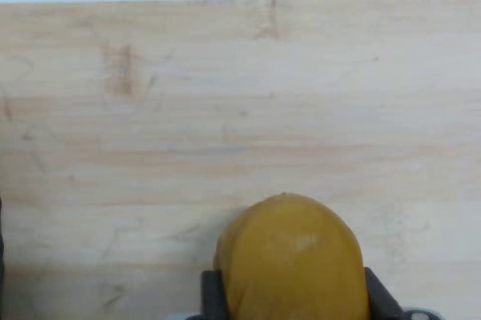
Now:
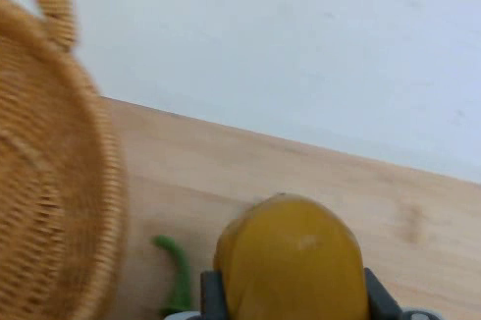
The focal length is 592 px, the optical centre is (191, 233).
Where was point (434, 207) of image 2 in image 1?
[148, 43]
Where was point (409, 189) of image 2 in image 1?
[115, 29]
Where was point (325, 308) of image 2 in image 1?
moved
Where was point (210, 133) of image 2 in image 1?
out of view
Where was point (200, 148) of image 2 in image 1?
out of view
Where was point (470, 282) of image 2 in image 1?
[206, 124]
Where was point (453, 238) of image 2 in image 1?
[177, 75]
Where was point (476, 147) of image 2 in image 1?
out of view
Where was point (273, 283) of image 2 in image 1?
moved
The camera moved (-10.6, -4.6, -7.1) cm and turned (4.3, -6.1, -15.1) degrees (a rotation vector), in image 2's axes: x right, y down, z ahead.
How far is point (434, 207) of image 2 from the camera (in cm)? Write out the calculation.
Same point in image 1: (148, 43)
Lens distortion: small
With the camera's turn undone = (148, 43) rotated by (-4.3, 6.1, 15.1) degrees = (255, 94)
Disparity in x = 255 − 434 = -179 px
Pixels from centre = 255 − 191 = 64 px
Depth = (focal length × move right − pixels from centre × move ahead) ÷ disparity = (592 × (-10.6) − 64 × (-7.1)) ÷ (-179) = (-6275.2 − (-454.4)) ÷ (-179) = -5820.8 ÷ (-179) = 32.5 cm
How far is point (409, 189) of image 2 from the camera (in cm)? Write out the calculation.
Same point in image 1: (115, 29)
Lens distortion: small
With the camera's turn undone = (115, 29) rotated by (-4.3, 6.1, 15.1) degrees = (227, 74)
Disparity in x = 227 − 409 = -182 px
Pixels from centre = 227 − 191 = 36 px
Depth = (focal length × move right − pixels from centre × move ahead) ÷ disparity = (592 × (-10.6) − 36 × (-7.1)) ÷ (-182) = (-6275.2 − (-255.6)) ÷ (-182) = -6019.6 ÷ (-182) = 33.1 cm
